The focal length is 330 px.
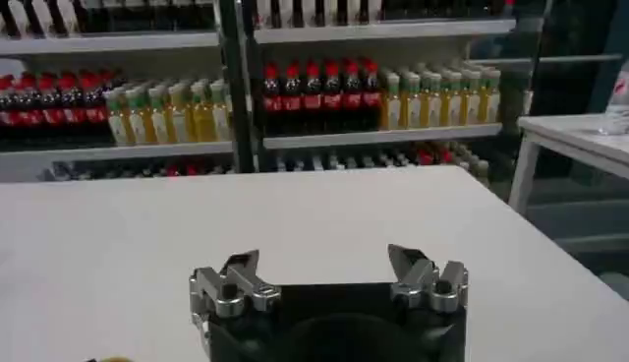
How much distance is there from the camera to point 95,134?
45.98 inches

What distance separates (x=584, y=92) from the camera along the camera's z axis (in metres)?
1.963

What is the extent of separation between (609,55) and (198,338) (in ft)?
8.146

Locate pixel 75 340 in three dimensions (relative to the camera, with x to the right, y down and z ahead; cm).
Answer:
(-23.2, 14.6, 30.6)

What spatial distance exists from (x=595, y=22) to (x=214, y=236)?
7.855ft

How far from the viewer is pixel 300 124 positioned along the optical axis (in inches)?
47.31

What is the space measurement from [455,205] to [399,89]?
2.480ft

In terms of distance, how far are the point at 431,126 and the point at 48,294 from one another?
1165mm

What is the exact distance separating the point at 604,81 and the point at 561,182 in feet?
2.319

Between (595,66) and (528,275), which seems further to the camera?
(595,66)

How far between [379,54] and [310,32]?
1.409 ft

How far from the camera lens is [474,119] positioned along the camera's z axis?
3.951ft

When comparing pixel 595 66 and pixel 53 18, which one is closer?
pixel 53 18

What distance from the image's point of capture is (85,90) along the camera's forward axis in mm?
1104

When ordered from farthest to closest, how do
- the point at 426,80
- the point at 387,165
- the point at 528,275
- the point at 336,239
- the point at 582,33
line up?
1. the point at 582,33
2. the point at 387,165
3. the point at 426,80
4. the point at 336,239
5. the point at 528,275

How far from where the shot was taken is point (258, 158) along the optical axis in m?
1.133

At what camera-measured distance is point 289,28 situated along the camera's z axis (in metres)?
1.084

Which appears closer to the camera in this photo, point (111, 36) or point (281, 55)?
point (111, 36)

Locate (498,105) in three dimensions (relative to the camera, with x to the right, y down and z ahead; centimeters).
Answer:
(66.7, -30.1, 119.6)

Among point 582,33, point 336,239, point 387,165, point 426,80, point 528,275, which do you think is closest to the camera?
point 528,275

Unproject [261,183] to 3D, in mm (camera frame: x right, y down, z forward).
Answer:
(-112, -8, 649)

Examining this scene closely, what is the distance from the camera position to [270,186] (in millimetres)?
631

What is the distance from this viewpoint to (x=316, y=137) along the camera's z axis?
116.4cm
